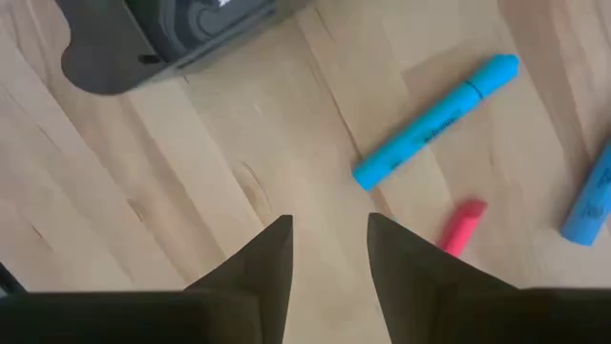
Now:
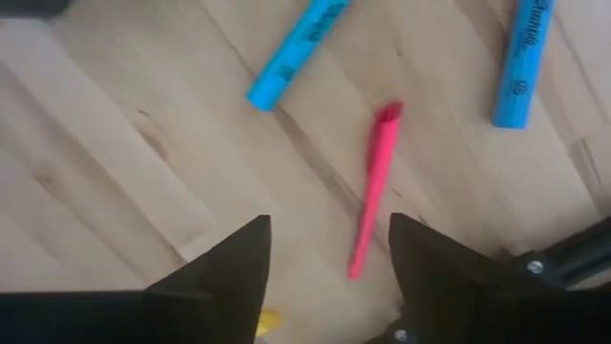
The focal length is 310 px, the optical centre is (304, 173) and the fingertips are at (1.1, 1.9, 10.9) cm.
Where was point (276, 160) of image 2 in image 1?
[359, 228]
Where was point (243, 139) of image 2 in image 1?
[334, 205]
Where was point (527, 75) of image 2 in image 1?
[603, 204]
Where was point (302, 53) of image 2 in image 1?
[413, 151]
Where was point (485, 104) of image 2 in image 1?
[558, 215]
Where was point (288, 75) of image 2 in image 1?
[395, 166]
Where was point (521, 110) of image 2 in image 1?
[592, 231]
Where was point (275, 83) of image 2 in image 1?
[381, 170]
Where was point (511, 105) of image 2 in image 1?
[583, 224]
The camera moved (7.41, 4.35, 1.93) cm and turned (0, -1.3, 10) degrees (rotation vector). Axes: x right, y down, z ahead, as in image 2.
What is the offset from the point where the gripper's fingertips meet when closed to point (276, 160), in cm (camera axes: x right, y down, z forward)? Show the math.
Same point in image 1: (359, 228)
Lens distortion: small
Without the rotation = (359, 228) rotated by (0, 1.3, -10) degrees = (375, 217)
Shift in x = 375 - 276 = 99 px
Pixels from centre = 375 - 304 = 71 px
Depth = (focal length * move right - pixels from centre * move ahead) / shift = (310 * 7.41 - 71 * 1.93) / 99 = (2297.1 - 137.03) / 99 = 2160.07 / 99 = 21.8 cm
Right of the camera = (x - centre x) * depth / focal length = (276 - 304) * 21.8 / 310 = -2.0 cm
Down from the camera = (y - centre y) * depth / focal length = (160 - 173) * 21.8 / 310 = -0.9 cm
From the fingertips = (right, down, depth) - fingertips = (-2.0, -0.9, 21.8) - (1.1, 1.9, 10.9) = (-3.1, -2.8, 10.9) cm
Between the fingers? no
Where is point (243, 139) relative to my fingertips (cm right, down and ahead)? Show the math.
Same point in image 1: (334, 205)
Lens distortion: small
Without the rotation = (334, 205) rotated by (0, 1.3, -10) degrees = (346, 199)
Shift in x = 346 - 243 = 103 px
Pixels from centre = 346 - 304 = 42 px
Depth = (focal length * move right - pixels from centre * move ahead) / shift = (310 * 7.41 - 42 * 1.93) / 103 = (2297.1 - 81.06) / 103 = 2216.04 / 103 = 21.5 cm
Right of the camera = (x - centre x) * depth / focal length = (243 - 304) * 21.5 / 310 = -4.2 cm
Down from the camera = (y - centre y) * depth / focal length = (139 - 173) * 21.5 / 310 = -2.4 cm
From the fingertips = (right, down, depth) - fingertips = (-4.2, -2.4, 21.5) - (1.1, 1.9, 10.9) = (-5.3, -4.3, 10.6) cm
Between the fingers? no
